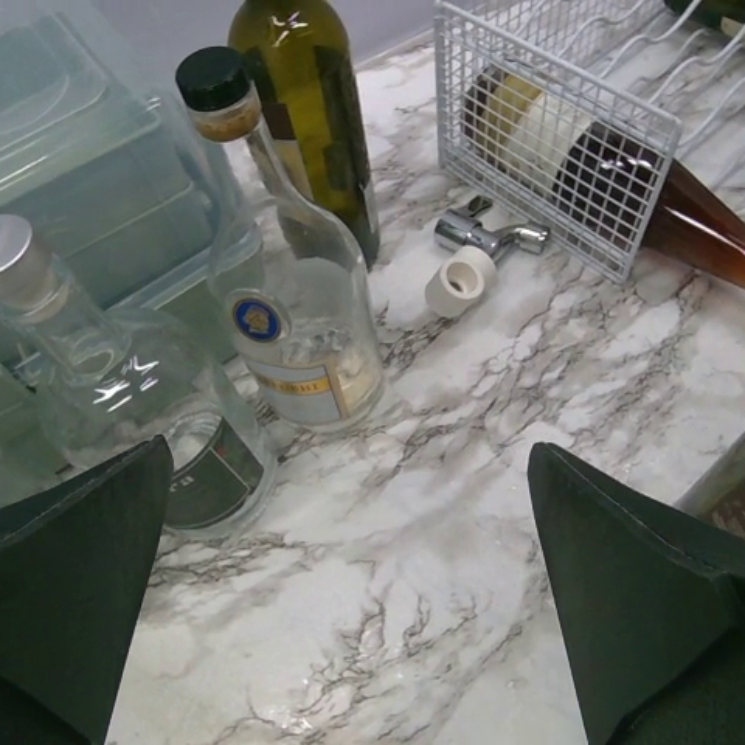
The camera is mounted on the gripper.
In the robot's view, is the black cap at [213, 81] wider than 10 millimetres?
Yes
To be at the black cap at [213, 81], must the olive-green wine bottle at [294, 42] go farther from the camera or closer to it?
closer
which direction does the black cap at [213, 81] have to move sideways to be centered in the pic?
right
